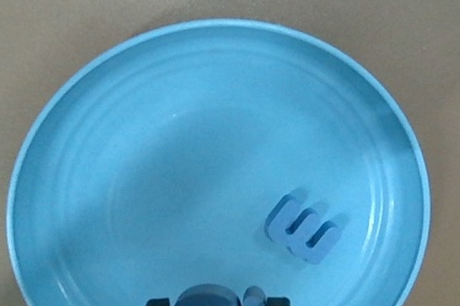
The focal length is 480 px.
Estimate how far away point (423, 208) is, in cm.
22.8
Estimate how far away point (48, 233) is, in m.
0.23
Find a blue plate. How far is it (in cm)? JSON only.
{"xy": [155, 165], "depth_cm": 23.3}
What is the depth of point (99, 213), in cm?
23.5
